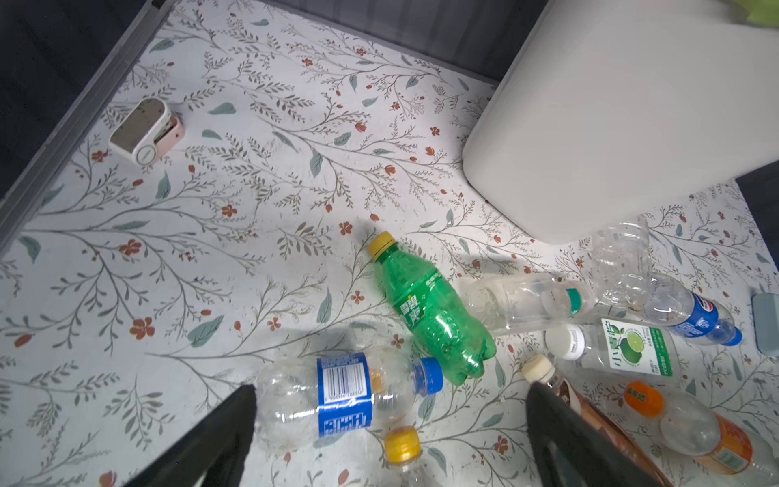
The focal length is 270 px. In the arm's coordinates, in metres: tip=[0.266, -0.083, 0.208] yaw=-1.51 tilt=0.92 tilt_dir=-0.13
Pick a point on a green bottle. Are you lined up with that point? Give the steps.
Green bottle: at (455, 337)
Spot straight below the gripper: (344, 388)
Offset right in the picture ~ 0.102 m
Offset up in the picture ~ 0.039 m
Picture right, in the arm's axes = (cos(yaw), sin(yaw)) = (cos(-1.51), sin(-1.51)) = (0.061, -0.998)
Picture up, in the arm's axes = (-sin(yaw), cos(yaw)) = (0.998, 0.061)
Move = offset right * picture right + offset up * picture up = 0.102 * (0.061, -0.998) + 0.039 * (0.998, 0.061) = (0.045, -0.099) m
Target = tip + move = (0.266, -0.083) + (0.045, -0.099) = (0.311, -0.182) m
Length of the move = sqrt(0.045**2 + (-0.099)**2) = 0.109 m
Lined up (within 0.02 m)? 0.109 >= 0.02, so no
